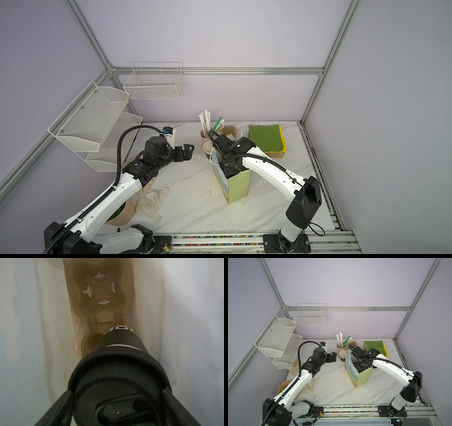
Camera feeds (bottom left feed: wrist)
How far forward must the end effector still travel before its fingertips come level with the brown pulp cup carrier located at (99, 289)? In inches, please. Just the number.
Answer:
7.3
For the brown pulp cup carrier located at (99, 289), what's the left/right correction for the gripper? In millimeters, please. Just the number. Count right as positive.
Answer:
-28
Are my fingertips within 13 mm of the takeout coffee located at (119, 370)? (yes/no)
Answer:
No.
